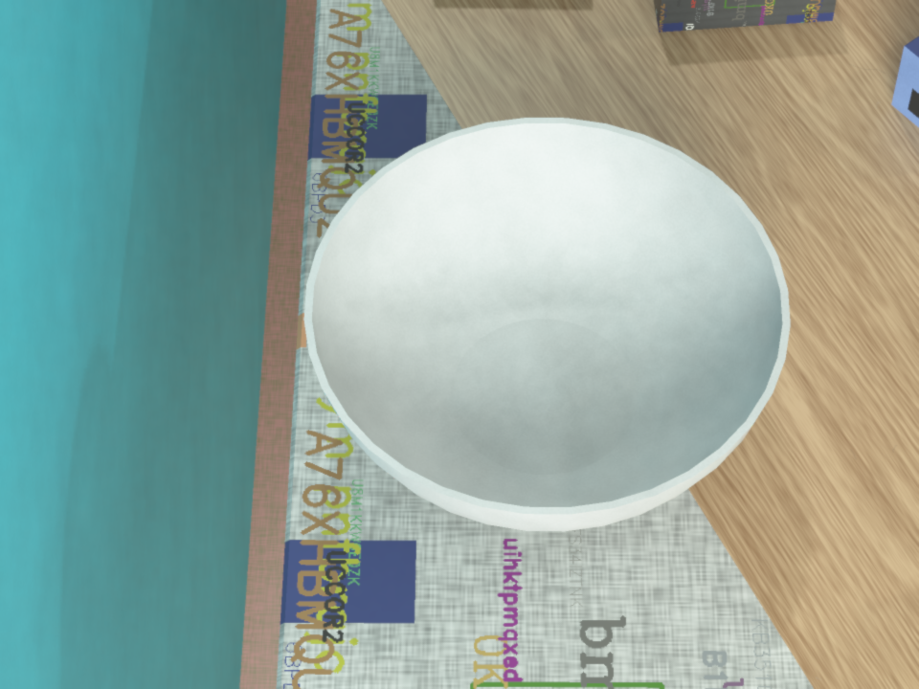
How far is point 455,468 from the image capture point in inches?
37.26

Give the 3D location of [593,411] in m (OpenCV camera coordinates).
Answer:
(0.054, 0.027, 0.965)

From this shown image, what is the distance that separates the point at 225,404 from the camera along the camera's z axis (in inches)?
59.65

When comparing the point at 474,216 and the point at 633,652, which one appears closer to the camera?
the point at 633,652

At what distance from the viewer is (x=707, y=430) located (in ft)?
3.069

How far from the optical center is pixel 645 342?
0.980m

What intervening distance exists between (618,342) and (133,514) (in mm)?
277

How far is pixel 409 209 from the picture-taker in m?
0.971

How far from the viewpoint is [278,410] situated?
173.1 centimetres

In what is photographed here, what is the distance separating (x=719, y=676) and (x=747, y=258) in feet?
0.546

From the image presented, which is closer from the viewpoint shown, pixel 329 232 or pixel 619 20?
pixel 329 232

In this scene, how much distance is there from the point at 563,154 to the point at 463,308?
0.076m

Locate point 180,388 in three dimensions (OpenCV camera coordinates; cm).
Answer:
(-15.2, 2.4, 129.7)

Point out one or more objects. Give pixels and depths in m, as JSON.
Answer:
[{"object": "bowl", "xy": [547, 322], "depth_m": 0.990}]

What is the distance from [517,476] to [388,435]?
0.180ft

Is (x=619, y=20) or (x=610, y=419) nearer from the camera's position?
(x=610, y=419)

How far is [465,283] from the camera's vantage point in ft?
3.249

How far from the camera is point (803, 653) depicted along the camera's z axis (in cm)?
90.7
